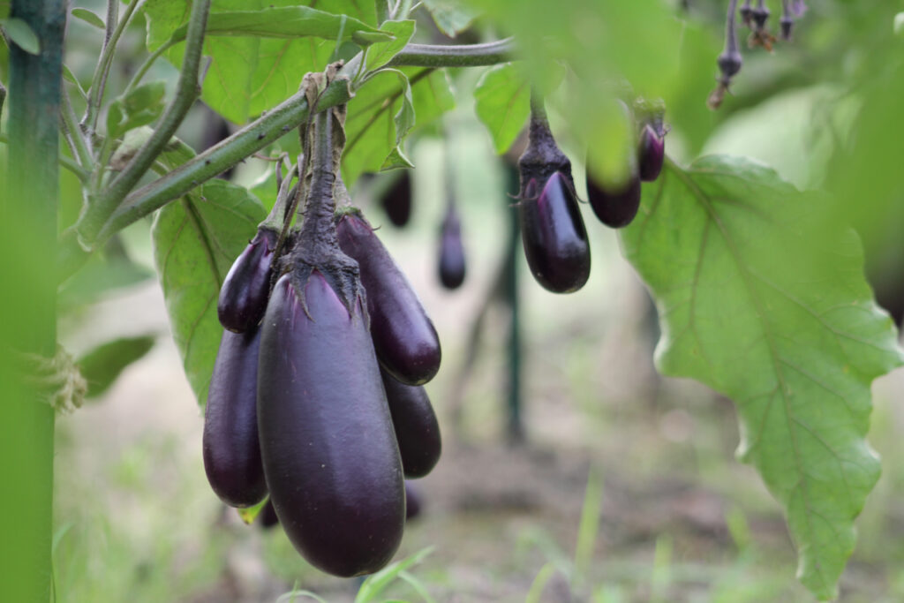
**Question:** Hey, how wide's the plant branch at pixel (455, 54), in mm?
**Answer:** 9 mm.

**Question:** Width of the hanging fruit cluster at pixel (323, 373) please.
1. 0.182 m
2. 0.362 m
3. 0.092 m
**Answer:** 3. 0.092 m

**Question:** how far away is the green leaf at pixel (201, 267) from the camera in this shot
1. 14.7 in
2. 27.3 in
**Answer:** 2. 27.3 in

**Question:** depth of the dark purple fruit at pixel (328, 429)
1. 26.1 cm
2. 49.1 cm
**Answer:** 2. 49.1 cm

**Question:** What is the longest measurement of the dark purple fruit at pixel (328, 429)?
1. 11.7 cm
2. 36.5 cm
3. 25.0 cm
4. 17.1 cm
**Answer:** 1. 11.7 cm

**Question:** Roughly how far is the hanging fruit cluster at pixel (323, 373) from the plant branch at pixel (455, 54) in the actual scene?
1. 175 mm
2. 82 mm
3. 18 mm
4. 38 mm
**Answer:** 1. 175 mm

